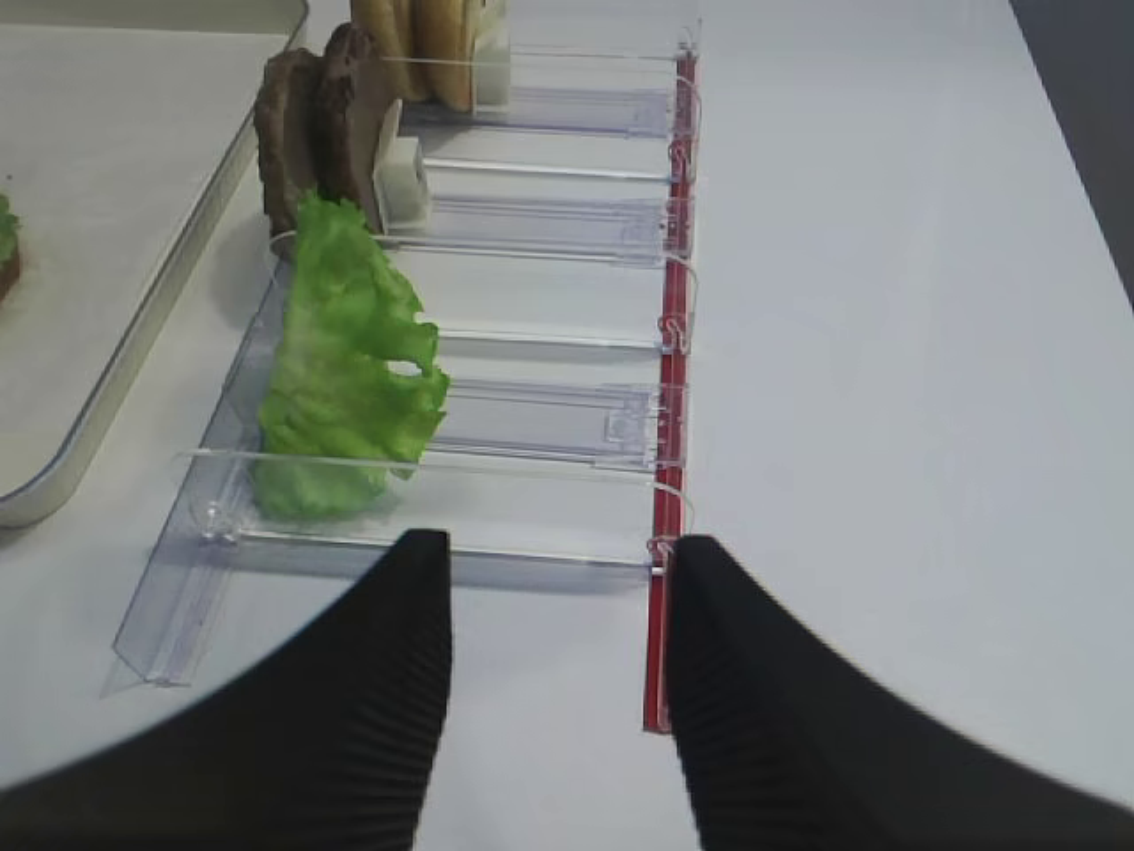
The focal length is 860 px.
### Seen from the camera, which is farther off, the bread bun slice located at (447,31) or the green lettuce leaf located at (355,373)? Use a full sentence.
Between the bread bun slice located at (447,31) and the green lettuce leaf located at (355,373), the more distant from the lens is the bread bun slice.

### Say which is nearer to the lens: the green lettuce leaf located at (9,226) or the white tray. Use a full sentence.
For the green lettuce leaf located at (9,226) versus the white tray, closer to the camera is the green lettuce leaf.

